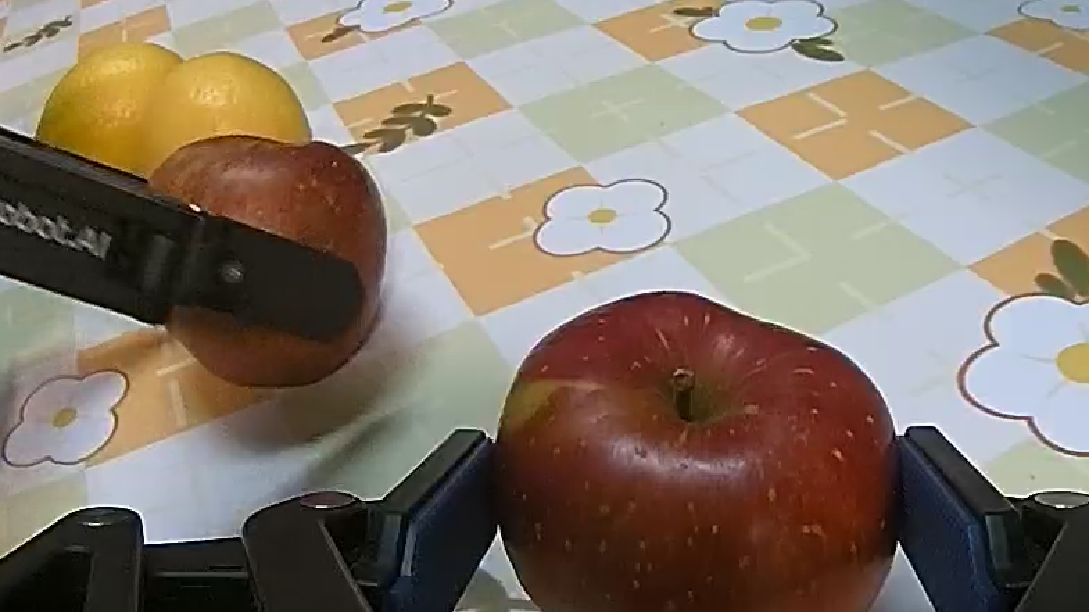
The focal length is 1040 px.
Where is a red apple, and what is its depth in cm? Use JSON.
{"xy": [697, 490], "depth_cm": 11.8}
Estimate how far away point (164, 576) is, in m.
0.081
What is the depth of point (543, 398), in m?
0.130
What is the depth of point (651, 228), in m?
0.292
